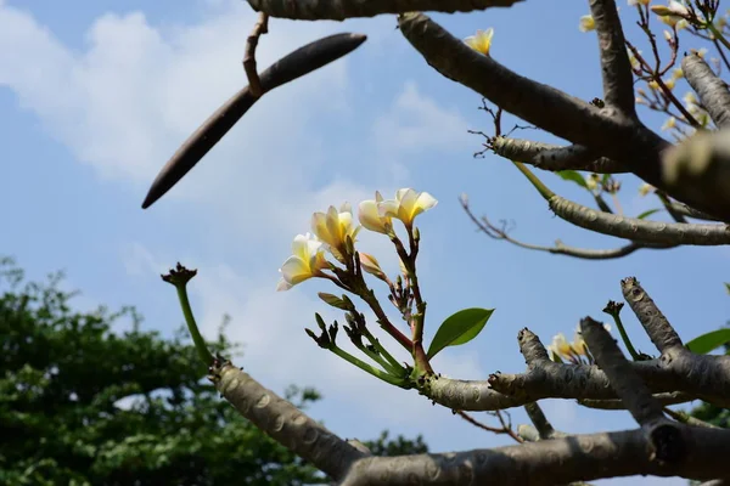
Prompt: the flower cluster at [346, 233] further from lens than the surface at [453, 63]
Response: yes

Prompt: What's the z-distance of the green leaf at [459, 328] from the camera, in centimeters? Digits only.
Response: 109.8

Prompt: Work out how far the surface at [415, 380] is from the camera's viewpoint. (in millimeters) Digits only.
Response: 1075

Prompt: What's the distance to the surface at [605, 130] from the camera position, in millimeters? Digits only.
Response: 805

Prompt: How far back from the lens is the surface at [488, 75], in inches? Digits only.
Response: 31.4

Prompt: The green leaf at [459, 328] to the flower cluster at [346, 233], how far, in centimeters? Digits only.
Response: 13.0

